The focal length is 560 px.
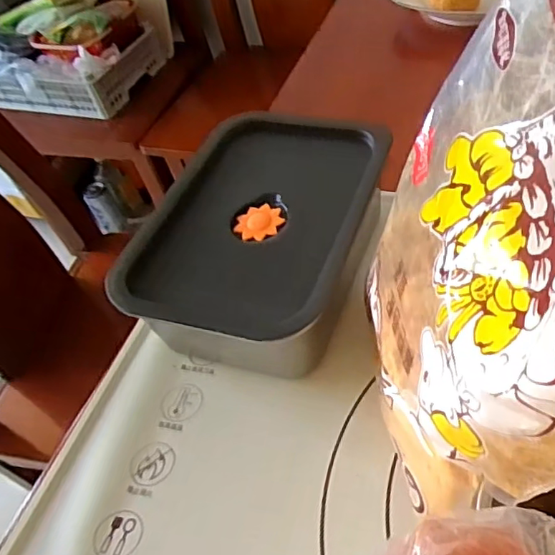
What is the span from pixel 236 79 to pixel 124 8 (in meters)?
0.290

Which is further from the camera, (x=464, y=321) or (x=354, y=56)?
(x=354, y=56)

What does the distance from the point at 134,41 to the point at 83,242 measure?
57.9 cm

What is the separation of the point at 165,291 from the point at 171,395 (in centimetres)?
7.9

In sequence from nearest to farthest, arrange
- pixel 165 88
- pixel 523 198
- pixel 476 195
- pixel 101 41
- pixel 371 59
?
pixel 523 198 → pixel 476 195 → pixel 371 59 → pixel 101 41 → pixel 165 88

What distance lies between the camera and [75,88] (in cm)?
135.7

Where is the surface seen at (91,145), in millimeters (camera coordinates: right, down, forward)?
(-403, -299, 1356)

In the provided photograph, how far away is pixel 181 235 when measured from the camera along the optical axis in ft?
1.432

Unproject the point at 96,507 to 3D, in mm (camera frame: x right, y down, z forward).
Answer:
(-111, 146, 380)

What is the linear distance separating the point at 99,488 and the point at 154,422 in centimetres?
5.3

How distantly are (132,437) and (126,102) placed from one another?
1107 millimetres

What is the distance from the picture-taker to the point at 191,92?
1478mm

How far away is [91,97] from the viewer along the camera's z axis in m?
1.306

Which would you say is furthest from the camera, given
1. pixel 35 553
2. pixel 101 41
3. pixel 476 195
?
pixel 101 41

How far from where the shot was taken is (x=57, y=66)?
1.311 meters

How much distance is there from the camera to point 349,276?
0.428 meters

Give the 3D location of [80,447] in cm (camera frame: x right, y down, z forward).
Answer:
(-13.2, 11.8, 41.7)

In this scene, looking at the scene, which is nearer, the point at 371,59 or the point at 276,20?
the point at 371,59

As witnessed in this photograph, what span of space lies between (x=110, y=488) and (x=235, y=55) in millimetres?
1305

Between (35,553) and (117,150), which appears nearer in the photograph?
(35,553)

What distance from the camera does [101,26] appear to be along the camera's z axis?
4.313 feet

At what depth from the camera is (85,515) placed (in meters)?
0.387

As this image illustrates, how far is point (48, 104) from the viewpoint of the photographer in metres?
1.384
